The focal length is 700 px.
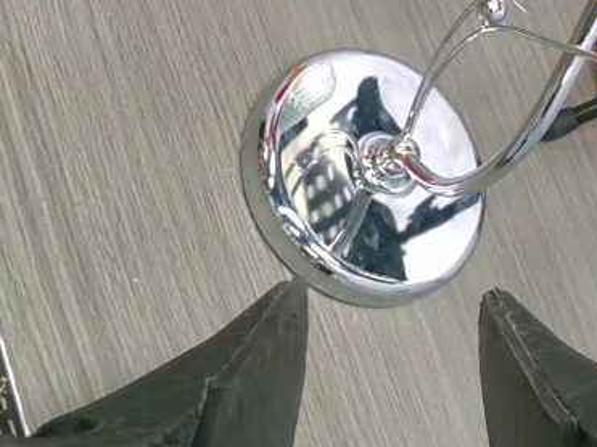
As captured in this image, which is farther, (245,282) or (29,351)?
(245,282)

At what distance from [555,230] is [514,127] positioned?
75 millimetres

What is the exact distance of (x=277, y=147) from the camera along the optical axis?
0.357 metres

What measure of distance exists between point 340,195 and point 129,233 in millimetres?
104

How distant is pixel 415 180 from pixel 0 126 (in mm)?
195

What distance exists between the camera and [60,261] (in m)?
0.318

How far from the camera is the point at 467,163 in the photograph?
403 millimetres

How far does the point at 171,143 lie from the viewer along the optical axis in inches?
13.94

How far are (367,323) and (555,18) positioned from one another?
299mm

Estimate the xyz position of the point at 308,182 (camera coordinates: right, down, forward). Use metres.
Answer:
(0.006, -0.021, 0.357)

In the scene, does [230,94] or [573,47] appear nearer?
[573,47]

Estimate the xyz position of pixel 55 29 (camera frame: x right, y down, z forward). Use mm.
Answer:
(-112, -91, 347)

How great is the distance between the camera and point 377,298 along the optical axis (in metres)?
0.364

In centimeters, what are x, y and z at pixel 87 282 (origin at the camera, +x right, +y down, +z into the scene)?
(-9.0, 2.6, 32.0)

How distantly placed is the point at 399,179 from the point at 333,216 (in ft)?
0.153

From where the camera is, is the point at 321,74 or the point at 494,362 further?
the point at 321,74

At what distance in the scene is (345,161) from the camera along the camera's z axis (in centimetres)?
36.7

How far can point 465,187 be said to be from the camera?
303 millimetres

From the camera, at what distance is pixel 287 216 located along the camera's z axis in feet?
1.147

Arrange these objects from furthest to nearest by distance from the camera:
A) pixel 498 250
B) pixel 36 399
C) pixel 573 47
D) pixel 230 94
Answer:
1. pixel 498 250
2. pixel 230 94
3. pixel 36 399
4. pixel 573 47

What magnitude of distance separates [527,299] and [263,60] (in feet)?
0.704

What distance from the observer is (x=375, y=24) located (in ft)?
1.413

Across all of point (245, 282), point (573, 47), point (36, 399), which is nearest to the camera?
point (573, 47)
